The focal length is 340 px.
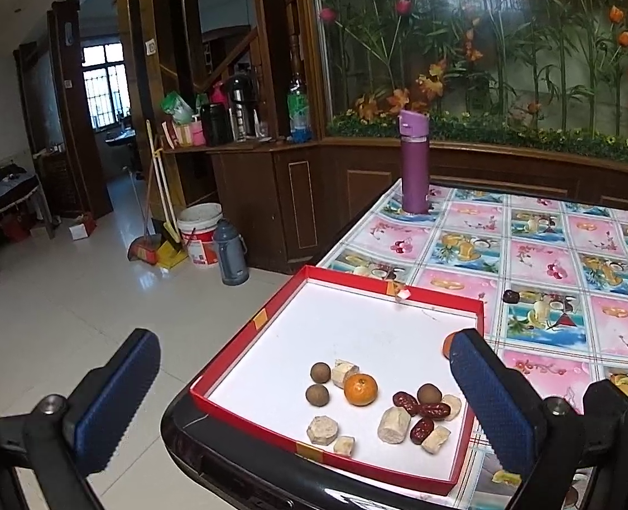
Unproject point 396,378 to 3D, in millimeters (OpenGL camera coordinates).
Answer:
(88, -133, -345)

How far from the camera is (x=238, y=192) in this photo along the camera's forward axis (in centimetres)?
181.6

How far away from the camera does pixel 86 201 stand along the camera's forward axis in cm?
306.7

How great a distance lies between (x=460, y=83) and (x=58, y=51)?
3621mm

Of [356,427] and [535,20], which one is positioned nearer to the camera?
[356,427]

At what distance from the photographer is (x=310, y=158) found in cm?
166.8

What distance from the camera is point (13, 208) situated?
8.925ft

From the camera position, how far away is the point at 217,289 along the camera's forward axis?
185.9 centimetres

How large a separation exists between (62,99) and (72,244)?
5.049 ft

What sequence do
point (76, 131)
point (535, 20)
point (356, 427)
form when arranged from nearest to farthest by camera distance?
point (356, 427) → point (535, 20) → point (76, 131)

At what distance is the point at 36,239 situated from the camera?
2.819 m

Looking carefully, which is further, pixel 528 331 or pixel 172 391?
pixel 172 391

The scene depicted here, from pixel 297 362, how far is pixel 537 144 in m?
1.451

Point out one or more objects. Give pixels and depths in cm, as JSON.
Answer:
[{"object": "purple flask", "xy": [413, 169], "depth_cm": 68.8}, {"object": "red-rimmed tray", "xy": [252, 322], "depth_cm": 39.9}]

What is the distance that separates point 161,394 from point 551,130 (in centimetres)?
200.5

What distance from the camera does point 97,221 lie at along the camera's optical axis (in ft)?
10.168

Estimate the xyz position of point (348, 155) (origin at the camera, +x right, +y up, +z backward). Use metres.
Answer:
(0.168, 0.473, -1.592)

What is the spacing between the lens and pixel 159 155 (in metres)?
1.965
